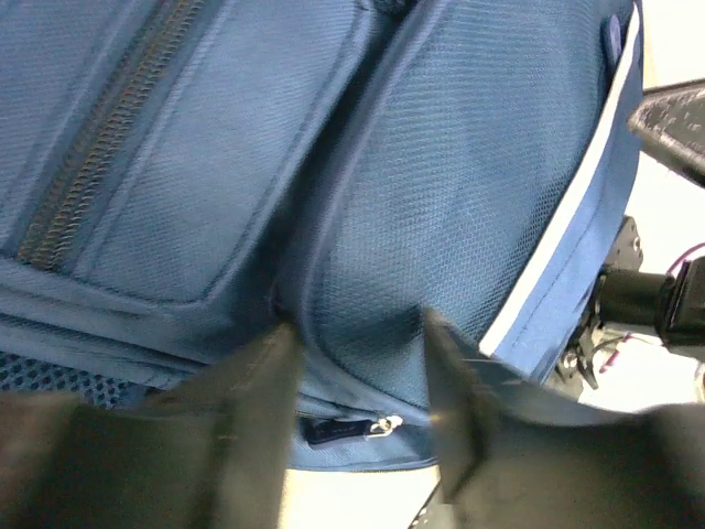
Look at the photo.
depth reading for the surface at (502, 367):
9 centimeters.
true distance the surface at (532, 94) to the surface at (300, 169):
11 centimeters.
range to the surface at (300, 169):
12 centimeters.
